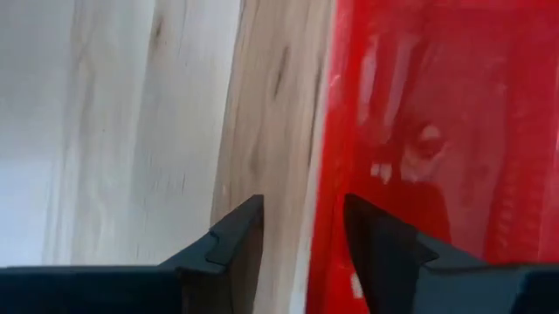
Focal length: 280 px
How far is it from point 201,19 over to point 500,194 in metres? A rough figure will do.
0.16
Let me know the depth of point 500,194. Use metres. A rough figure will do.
0.12
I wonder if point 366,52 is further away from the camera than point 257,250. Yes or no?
yes
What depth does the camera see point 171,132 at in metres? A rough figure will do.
0.14
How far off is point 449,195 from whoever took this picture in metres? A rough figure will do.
0.12
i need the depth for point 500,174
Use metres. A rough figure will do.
0.12
